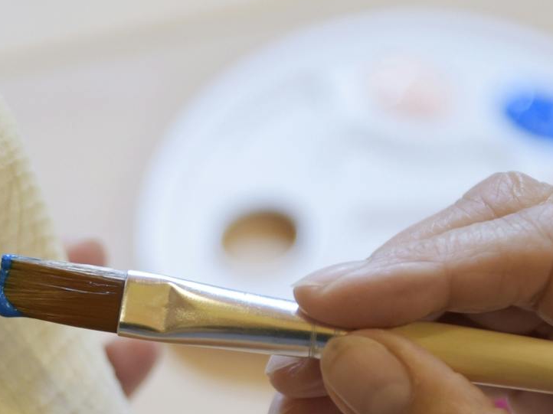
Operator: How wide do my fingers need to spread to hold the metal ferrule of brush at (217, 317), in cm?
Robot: 1.2 centimeters
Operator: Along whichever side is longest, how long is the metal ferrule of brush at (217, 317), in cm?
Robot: About 4.5 centimeters.
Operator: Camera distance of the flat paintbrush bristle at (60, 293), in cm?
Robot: Depth: 37.3 centimeters.
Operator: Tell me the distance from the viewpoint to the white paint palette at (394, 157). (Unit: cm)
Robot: Roughly 60.3 centimeters.
